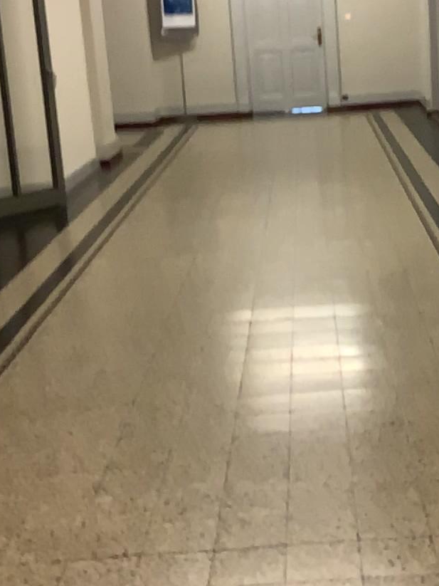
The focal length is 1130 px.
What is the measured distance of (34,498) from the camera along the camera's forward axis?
363 centimetres

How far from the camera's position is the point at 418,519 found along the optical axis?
128 inches

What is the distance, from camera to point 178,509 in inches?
136

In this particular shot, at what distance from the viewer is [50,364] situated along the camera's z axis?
5.00 metres
